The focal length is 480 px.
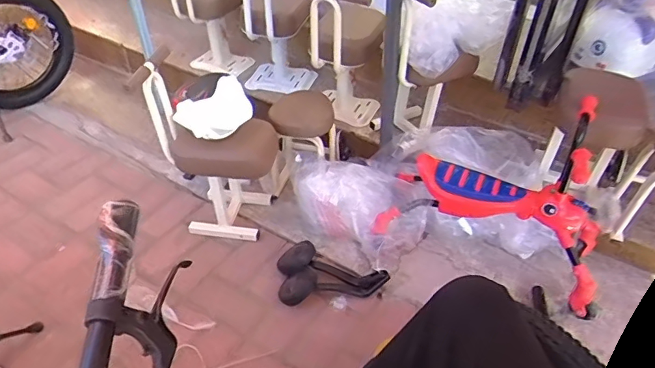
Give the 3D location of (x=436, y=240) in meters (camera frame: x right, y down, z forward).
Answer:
(0.303, 0.159, 1.347)

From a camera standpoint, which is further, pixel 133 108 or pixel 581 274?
pixel 133 108

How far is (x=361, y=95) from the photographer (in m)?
1.864

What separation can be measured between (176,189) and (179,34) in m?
0.860

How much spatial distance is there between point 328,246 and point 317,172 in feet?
0.695

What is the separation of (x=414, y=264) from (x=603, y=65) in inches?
30.93

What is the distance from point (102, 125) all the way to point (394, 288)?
1248 mm

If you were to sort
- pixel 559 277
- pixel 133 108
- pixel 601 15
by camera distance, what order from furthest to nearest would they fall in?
1. pixel 133 108
2. pixel 601 15
3. pixel 559 277

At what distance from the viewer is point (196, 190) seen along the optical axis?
1520 millimetres

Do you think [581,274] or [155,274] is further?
[155,274]

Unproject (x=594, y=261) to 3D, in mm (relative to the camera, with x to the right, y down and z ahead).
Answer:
(708, 206, 1277)

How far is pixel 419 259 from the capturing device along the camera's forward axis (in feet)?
4.325

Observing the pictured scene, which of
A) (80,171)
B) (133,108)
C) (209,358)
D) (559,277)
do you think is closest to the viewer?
(209,358)

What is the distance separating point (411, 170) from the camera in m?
1.394

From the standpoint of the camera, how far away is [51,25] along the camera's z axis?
5.754ft

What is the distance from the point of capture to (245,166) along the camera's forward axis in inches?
47.05

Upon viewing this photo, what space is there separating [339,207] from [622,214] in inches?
28.03

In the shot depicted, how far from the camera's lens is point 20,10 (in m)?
1.648

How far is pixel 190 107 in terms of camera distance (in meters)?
1.166

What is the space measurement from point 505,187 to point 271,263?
63.8cm

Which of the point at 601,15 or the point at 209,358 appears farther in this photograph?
the point at 601,15

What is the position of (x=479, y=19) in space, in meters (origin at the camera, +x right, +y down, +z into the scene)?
(0.395, -0.428, 1.261)

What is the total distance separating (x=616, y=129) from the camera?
1.140 m
